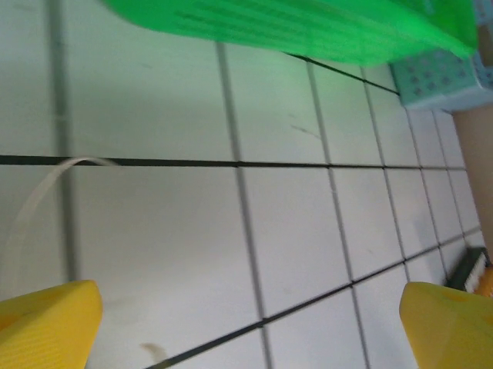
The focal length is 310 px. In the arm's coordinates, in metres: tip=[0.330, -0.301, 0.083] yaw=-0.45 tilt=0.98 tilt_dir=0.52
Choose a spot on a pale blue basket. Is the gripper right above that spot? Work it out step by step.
Pale blue basket: at (434, 80)
Going straight down, the gripper lands at: (151, 289)
Offset right in the image ~ 0.300 m
Offset up in the image ~ 0.229 m
Image right, in the arm's axes = (cos(yaw), sin(yaw)) = (cos(-0.45), sin(-0.45)) = (0.900, -0.435)
Image up, in the arm's axes = (-sin(yaw), cos(yaw)) = (0.435, 0.900)
Move = offset right * image right + offset up * image up = 0.300 * (0.900, -0.435) + 0.229 * (0.435, 0.900) = (0.370, 0.076) m
Target = tip + move = (0.330, -0.301) + (0.370, 0.076) = (0.700, -0.225) m
Length of the move = sqrt(0.370**2 + 0.076**2) = 0.378 m
Lined up (within 0.02 m)? 0.378 >= 0.02, so no
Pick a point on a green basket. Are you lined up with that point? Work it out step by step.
Green basket: at (363, 32)
Going straight down, the gripper lands at: (151, 289)
Offset right in the image ~ 0.111 m
Offset up in the image ~ 0.172 m
Image right, in the arm's axes = (cos(yaw), sin(yaw)) = (cos(-0.45), sin(-0.45)) = (0.900, -0.435)
Image up, in the arm's axes = (-sin(yaw), cos(yaw)) = (0.435, 0.900)
Move = offset right * image right + offset up * image up = 0.111 * (0.900, -0.435) + 0.172 * (0.435, 0.900) = (0.175, 0.107) m
Target = tip + move = (0.330, -0.301) + (0.175, 0.107) = (0.505, -0.194) m
Length of the move = sqrt(0.175**2 + 0.107**2) = 0.205 m
Lined up (within 0.02 m)? 0.205 >= 0.02, so no
